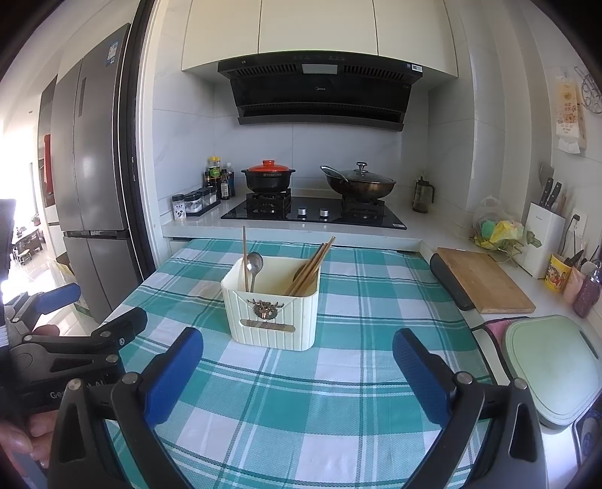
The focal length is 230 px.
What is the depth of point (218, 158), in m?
1.195
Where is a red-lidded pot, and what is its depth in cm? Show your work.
Position in the image: (268, 177)
Endpoints: (245, 176), (290, 176)
Size in pixels = 290 − 245 = 45 px
Real size ≈ 20.3 cm
Depth = focal length × real size / size in pixels = 230 × 20.3 / 45 = 103.8 cm
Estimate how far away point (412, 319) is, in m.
0.465
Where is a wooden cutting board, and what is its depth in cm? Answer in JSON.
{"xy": [492, 291], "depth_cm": 41.0}
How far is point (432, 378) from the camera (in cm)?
7.2
